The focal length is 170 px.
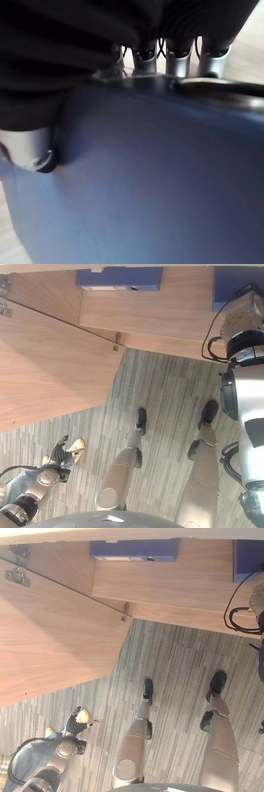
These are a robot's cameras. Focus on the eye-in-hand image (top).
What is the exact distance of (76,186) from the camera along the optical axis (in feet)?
0.314

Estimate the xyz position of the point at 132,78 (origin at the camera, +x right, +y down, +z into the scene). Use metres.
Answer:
(0.000, -0.023, 0.075)

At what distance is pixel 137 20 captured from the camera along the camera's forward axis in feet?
0.173

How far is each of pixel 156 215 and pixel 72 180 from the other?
0.053m

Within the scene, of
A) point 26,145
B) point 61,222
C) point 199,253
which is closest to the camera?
point 199,253

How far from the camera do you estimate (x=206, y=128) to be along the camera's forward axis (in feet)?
0.166

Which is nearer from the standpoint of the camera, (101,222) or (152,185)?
(152,185)

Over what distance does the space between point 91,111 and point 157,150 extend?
0.118ft

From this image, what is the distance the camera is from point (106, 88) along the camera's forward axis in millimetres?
71

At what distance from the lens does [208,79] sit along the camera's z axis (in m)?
0.071

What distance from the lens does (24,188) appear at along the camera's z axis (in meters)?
0.141

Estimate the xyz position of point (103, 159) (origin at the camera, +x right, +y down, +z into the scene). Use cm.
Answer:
(-1.3, 1.3, 7.9)

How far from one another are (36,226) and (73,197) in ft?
0.229

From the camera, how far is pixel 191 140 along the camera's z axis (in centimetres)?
5.3

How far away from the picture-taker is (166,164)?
0.196 ft

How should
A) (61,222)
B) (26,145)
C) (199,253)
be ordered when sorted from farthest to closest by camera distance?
(61,222) > (26,145) > (199,253)

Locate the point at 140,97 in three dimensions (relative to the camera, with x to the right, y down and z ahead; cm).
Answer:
(0.3, -1.2, 6.2)

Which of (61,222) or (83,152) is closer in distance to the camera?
(83,152)

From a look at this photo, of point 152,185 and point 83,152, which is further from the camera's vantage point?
point 83,152

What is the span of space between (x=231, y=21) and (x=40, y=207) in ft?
0.528

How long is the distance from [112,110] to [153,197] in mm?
38

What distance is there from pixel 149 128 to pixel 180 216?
33 mm

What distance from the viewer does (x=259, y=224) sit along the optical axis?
4.5 cm
